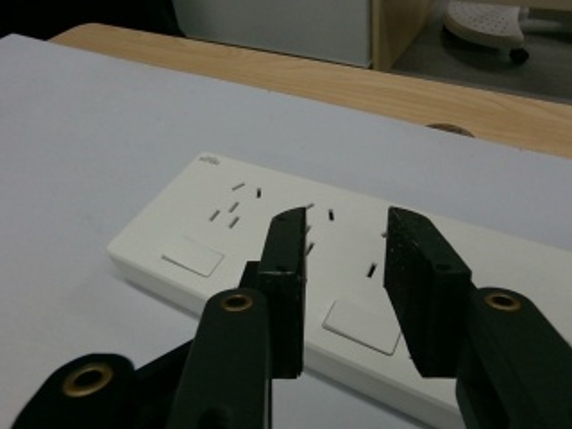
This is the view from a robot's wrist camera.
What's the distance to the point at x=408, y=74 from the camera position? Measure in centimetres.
I'd say 150.5 centimetres.
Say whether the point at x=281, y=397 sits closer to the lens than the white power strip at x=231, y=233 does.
yes
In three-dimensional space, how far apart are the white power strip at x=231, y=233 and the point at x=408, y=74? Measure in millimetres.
My estimate is 1514 millimetres.
